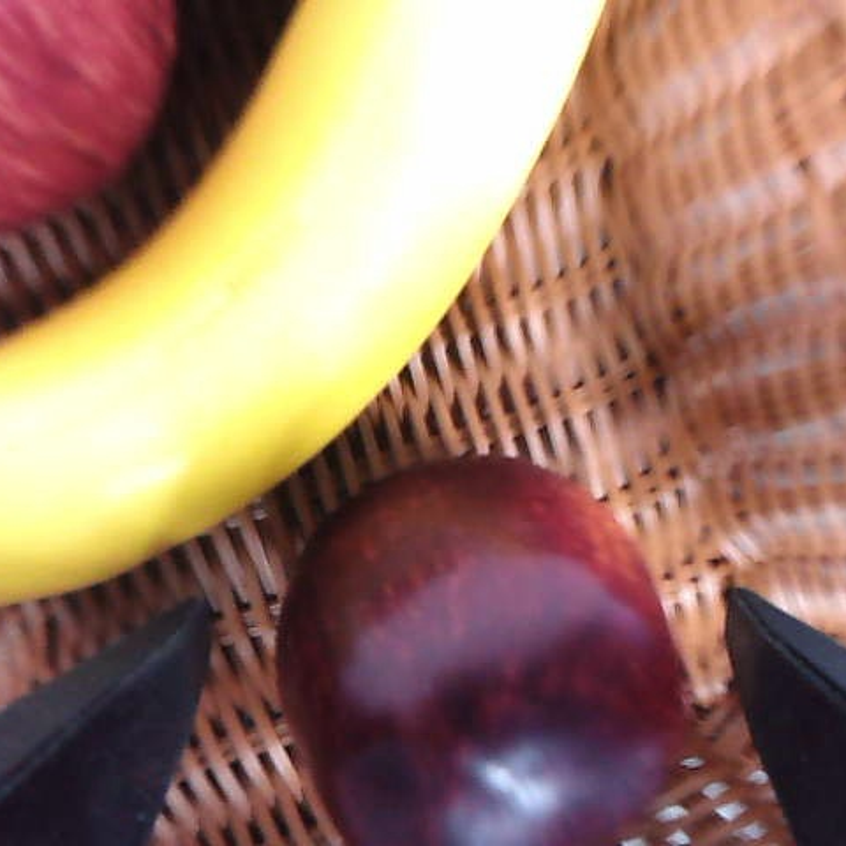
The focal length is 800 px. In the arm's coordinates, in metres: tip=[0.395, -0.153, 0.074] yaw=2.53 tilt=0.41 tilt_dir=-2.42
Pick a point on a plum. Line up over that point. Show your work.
Plum: at (485, 653)
Going straight down, the gripper lands at: (478, 616)
Gap right in the image: about -0.001 m
Gap up in the image: about -0.002 m
Image right, in the arm's axes = (cos(yaw), sin(yaw)) = (cos(2.53), sin(2.53)) = (-0.819, 0.574)
Image up, in the arm's axes = (-sin(yaw), cos(yaw)) = (-0.574, -0.819)
Move = gap right * image right + gap up * image up = -0.001 * (-0.819, 0.574) + (-0.002) * (-0.574, -0.819) = (0.002, 0.001) m
Goal = tip + move = (0.395, -0.153) + (0.002, 0.001) = (0.397, -0.152) m
Length of the move = sqrt(0.002^2 + 0.001^2) = 0.002 m
Lined up to begin with (within 0.02 m)? 0.002 < 0.02, so yes
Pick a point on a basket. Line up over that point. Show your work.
Basket: at (774, 355)
Going straight down, the gripper lands at: (478, 616)
Gap right in the image: about 0.053 m
Gap up in the image: about 0.042 m
Image right, in the arm's axes = (cos(yaw), sin(yaw)) = (cos(2.53), sin(2.53)) = (-0.819, 0.574)
Image up, in the arm's axes = (-sin(yaw), cos(yaw)) = (-0.574, -0.819)
Move = gap right * image right + gap up * image up = 0.053 * (-0.819, 0.574) + 0.042 * (-0.574, -0.819) = (-0.068, -0.004) m
Goal = tip + move = (0.395, -0.153) + (-0.068, -0.004) = (0.327, -0.157) m
Length of the move = sqrt((-0.068)^2 + (-0.004)^2) = 0.068 m
Lined up to begin with (within 0.02 m)? 0.068 >= 0.02, so no
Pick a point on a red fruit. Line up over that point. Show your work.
Red fruit: at (18, 97)
Going straight down, the gripper lands at: (478, 616)
Gap right in the image: about -0.060 m
Gap up in the image: about 0.069 m
Image right, in the arm's axes = (cos(yaw), sin(yaw)) = (cos(2.53), sin(2.53)) = (-0.819, 0.574)
Image up, in the arm's axes = (-sin(yaw), cos(yaw)) = (-0.574, -0.819)
Move = gap right * image right + gap up * image up = -0.060 * (-0.819, 0.574) + 0.069 * (-0.574, -0.819) = (0.010, -0.091) m
Goal = tip + move = (0.395, -0.153) + (0.010, -0.091) = (0.405, -0.244) m
Length of the move = sqrt(0.010^2 + (-0.091)^2) = 0.092 m
Lined up to begin with (within 0.02 m)? 0.092 >= 0.02, so no
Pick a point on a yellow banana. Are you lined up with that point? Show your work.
Yellow banana: at (231, 335)
Going straight down, the gripper lands at: (478, 616)
Gap right in the image: about -0.036 m
Gap up in the image: about 0.042 m
Image right, in the arm's axes = (cos(yaw), sin(yaw)) = (cos(2.53), sin(2.53)) = (-0.819, 0.574)
Image up, in the arm's axes = (-sin(yaw), cos(yaw)) = (-0.574, -0.819)
Move = gap right * image right + gap up * image up = -0.036 * (-0.819, 0.574) + 0.042 * (-0.574, -0.819) = (0.005, -0.055) m
Goal = tip + move = (0.395, -0.153) + (0.005, -0.055) = (0.400, -0.208) m
Length of the move = sqrt(0.005^2 + (-0.055)^2) = 0.055 m
Lined up (within 0.02 m)? 0.055 >= 0.02, so no
